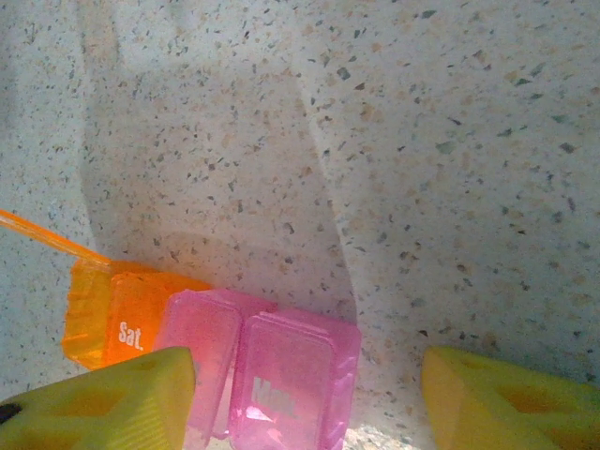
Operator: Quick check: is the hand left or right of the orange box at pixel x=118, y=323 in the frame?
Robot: right
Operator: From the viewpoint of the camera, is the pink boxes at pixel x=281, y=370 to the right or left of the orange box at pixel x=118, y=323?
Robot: right
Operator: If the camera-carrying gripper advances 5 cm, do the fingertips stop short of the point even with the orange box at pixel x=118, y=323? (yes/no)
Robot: no
